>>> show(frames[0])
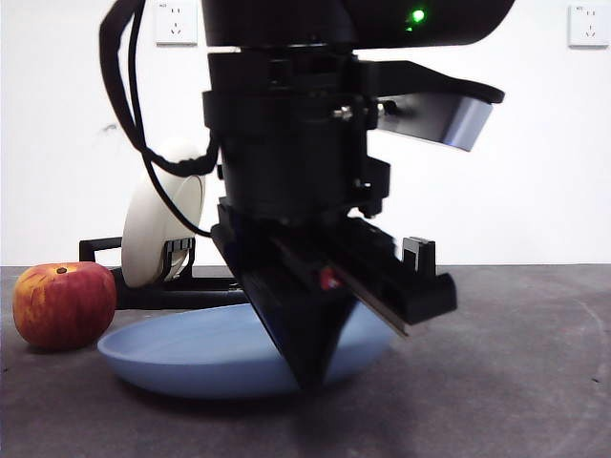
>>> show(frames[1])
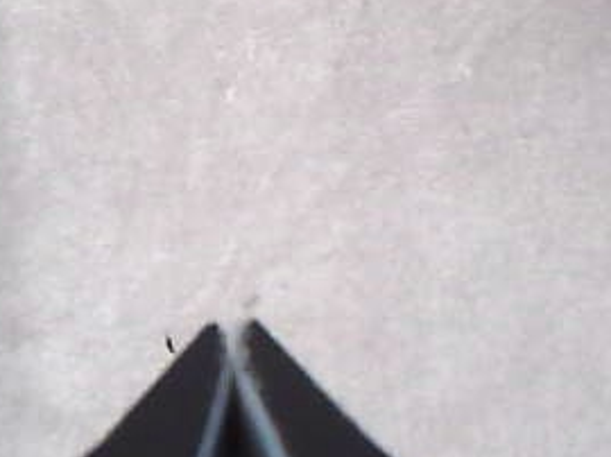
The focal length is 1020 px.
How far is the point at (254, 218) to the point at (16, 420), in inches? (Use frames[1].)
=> 4.3 in.
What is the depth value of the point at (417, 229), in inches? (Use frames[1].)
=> 13.2 in.
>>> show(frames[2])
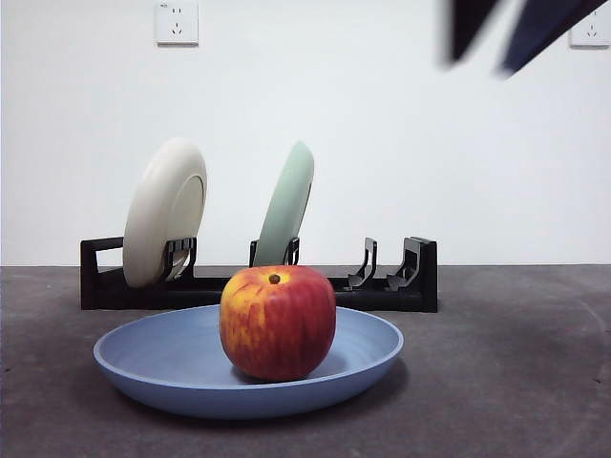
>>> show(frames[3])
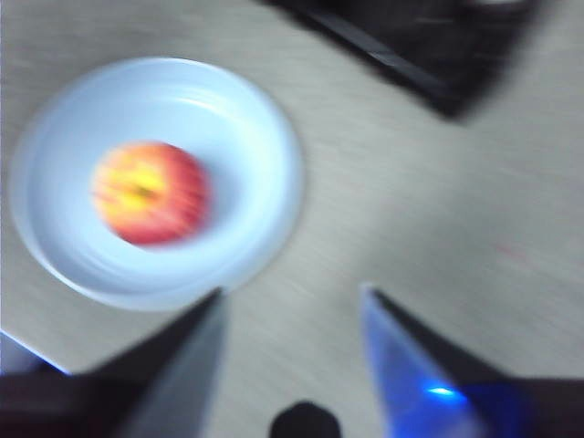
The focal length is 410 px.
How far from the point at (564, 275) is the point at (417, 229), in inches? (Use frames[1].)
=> 1.9 in.
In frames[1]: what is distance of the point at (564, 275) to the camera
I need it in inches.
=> 12.9 in.
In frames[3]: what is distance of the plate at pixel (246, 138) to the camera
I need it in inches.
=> 13.6 in.
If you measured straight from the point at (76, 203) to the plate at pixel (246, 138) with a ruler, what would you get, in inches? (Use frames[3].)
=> 5.6 in.
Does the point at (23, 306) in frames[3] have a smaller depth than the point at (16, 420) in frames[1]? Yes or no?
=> Yes.
